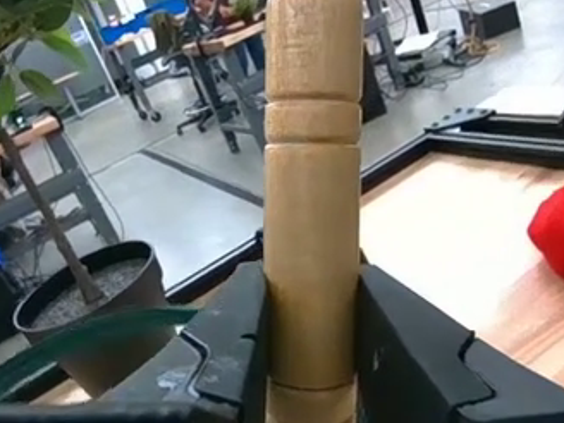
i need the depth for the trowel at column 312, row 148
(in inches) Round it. approx. 4 in
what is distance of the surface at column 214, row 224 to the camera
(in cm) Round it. approx. 303 cm
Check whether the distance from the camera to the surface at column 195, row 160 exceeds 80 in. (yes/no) yes
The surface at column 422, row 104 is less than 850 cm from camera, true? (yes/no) yes
